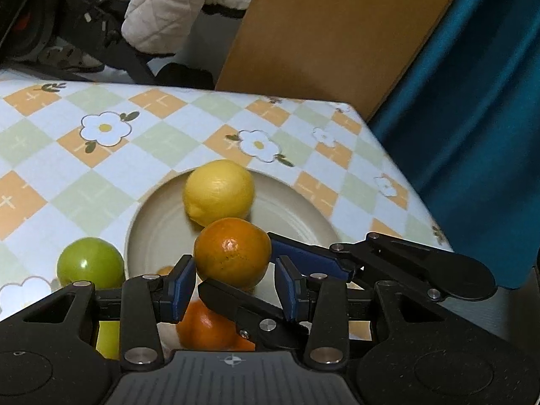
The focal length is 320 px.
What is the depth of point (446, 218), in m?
0.499
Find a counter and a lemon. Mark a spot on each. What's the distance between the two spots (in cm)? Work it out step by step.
Counter: pixel (30, 164), depth ≈ 25.3 cm
Lemon: pixel (220, 191), depth ≈ 24.4 cm
Difference in the image plane ≈ 18.3 cm
Depth difference = 25.3 − 24.4 = 0.9 cm
Total distance = √(difference in the image plane² + depth difference²) = √(18.3² + 0.9²) = 18.3 cm
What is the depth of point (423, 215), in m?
0.423
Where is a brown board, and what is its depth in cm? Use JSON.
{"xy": [346, 9], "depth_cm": 45.5}
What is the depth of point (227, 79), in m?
0.602
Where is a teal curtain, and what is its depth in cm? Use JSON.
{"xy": [493, 73], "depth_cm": 38.5}
